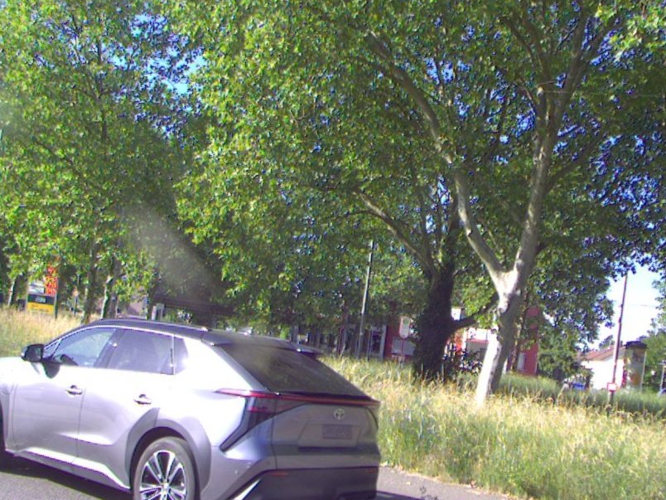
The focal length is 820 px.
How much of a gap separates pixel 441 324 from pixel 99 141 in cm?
1367

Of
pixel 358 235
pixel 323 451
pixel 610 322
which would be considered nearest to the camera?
pixel 323 451

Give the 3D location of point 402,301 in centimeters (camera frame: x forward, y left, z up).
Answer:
(5625, -483, -343)

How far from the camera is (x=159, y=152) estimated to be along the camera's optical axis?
30081 millimetres

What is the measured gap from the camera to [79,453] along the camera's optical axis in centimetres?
782

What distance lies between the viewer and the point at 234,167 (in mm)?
17857

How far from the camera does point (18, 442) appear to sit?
7483 millimetres

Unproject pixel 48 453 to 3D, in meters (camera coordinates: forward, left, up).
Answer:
(7.20, 2.54, -1.76)

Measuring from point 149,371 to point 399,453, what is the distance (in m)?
2.33

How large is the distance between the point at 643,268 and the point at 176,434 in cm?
3442

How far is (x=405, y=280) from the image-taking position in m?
56.7

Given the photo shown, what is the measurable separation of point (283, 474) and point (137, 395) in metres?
1.63

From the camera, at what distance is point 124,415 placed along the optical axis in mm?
6513

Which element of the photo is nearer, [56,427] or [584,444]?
[56,427]

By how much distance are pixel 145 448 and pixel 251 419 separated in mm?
1112

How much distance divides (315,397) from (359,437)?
1.93ft

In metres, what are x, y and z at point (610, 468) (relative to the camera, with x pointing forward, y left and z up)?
(8.99, -3.16, -2.38)

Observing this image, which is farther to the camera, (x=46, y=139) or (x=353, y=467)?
(x=46, y=139)

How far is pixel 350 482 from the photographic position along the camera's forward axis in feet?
19.3

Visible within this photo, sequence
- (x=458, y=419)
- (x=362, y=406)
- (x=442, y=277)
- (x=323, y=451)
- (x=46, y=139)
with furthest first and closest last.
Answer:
(x=442, y=277)
(x=46, y=139)
(x=458, y=419)
(x=362, y=406)
(x=323, y=451)

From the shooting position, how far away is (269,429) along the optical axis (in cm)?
561

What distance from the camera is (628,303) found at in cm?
4432

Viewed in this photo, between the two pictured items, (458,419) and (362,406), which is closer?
(362,406)
